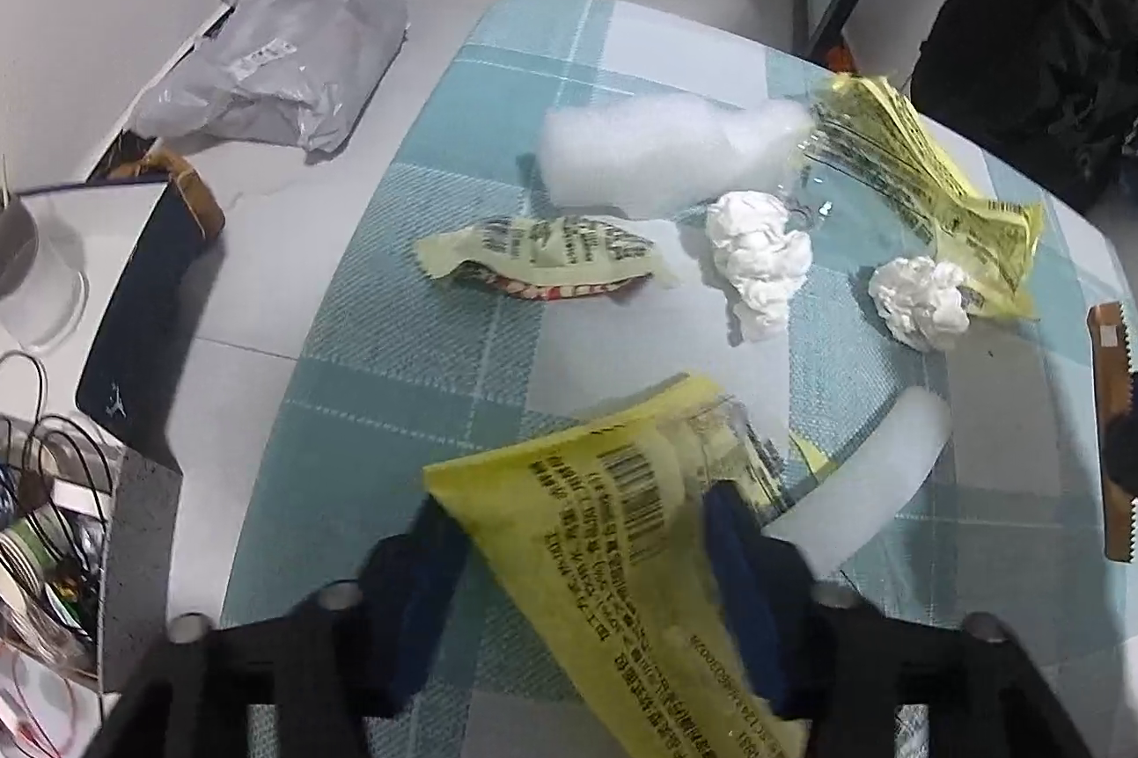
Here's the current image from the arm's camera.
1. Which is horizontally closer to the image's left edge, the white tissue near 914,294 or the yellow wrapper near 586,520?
the yellow wrapper
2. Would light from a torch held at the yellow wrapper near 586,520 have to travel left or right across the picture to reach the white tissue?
right
